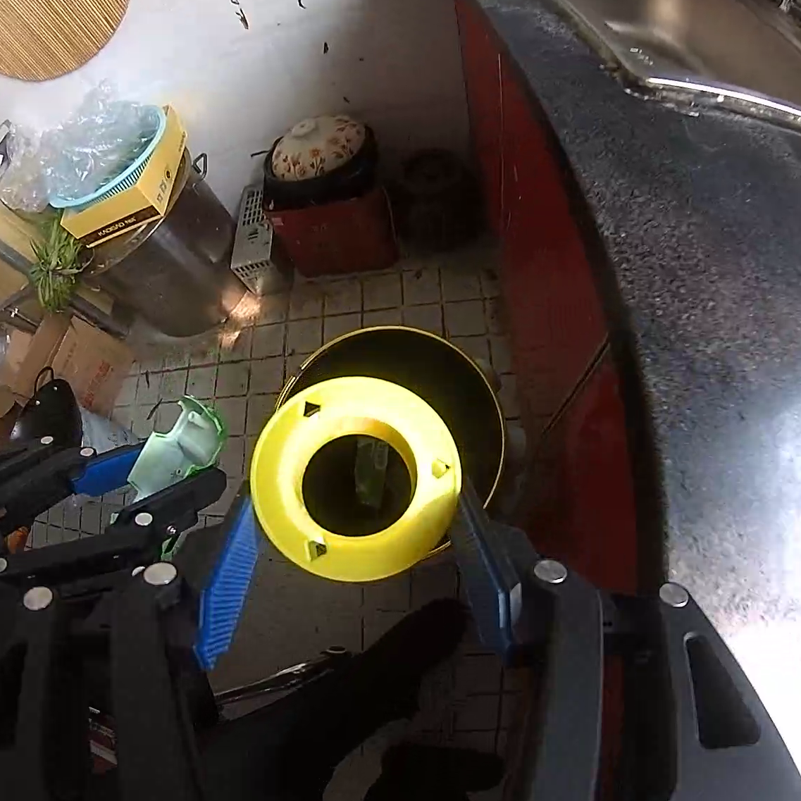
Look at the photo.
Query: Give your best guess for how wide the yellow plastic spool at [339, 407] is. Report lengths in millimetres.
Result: 57
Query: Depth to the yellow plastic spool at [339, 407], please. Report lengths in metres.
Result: 0.121
